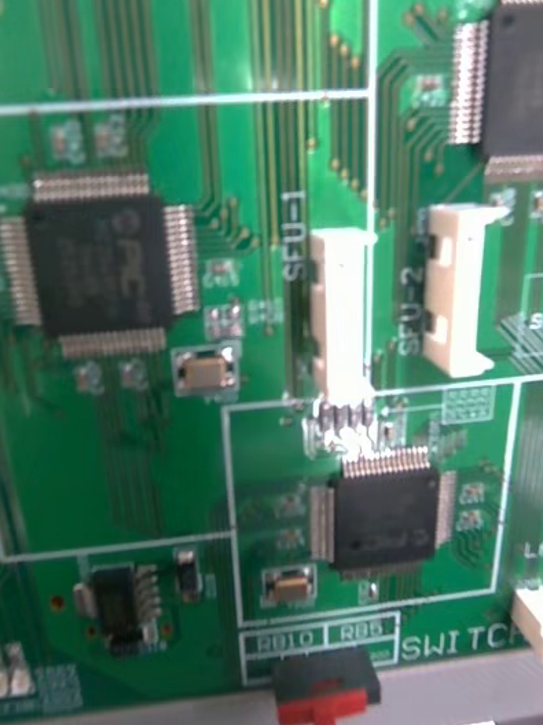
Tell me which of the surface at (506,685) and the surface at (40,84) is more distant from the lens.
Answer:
The surface at (506,685) is the farther one.
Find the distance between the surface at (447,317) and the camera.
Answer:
The depth is 1.6 in.
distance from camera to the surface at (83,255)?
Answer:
It's roughly 1.5 in from the lens.
